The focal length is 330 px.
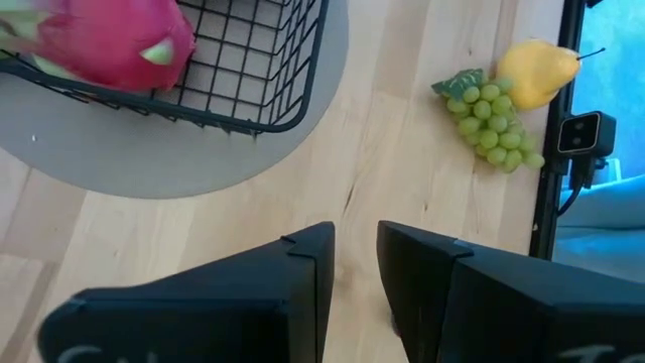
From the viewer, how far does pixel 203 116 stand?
0.205 m

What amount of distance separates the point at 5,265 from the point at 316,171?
0.867 ft

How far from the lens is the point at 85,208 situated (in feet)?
0.897

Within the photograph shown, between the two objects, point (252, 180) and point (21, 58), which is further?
point (252, 180)

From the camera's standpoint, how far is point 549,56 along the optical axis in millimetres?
339

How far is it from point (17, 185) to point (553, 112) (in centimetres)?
56.7

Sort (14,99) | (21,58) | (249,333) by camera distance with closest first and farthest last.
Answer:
(249,333)
(21,58)
(14,99)

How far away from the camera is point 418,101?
37.3 cm

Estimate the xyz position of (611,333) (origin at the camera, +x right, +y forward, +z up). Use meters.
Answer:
(0.036, 0.041, -0.019)

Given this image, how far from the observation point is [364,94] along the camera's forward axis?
35.7 cm

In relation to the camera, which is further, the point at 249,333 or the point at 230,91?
the point at 230,91

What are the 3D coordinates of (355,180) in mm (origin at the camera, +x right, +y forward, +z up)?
(31, 337, 4)

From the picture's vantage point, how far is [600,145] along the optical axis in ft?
1.179

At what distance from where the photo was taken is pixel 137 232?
11.05 inches

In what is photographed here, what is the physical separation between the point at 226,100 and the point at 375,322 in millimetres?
261

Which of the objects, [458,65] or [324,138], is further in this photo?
[458,65]

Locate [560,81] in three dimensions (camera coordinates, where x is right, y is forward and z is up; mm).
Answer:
(247, 338, 109)

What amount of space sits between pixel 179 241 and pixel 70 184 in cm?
10.2

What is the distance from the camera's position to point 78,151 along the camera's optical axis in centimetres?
27.9

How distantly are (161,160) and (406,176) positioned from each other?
9.62 inches

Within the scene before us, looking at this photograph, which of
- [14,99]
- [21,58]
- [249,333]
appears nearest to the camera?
[249,333]

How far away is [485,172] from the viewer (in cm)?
38.2

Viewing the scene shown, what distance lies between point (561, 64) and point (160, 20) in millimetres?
375
